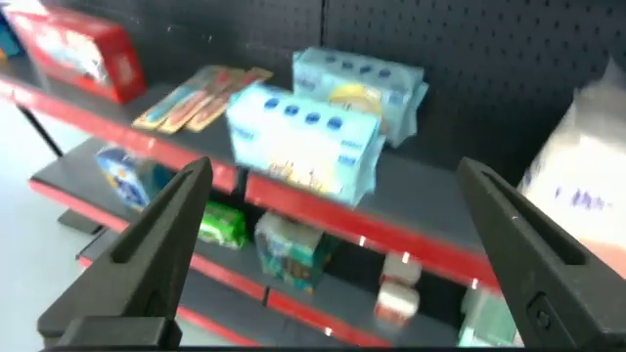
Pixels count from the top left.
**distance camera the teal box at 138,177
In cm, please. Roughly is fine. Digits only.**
76

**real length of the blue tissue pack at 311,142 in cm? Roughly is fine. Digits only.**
21

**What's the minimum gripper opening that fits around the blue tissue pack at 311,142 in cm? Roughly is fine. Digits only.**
12

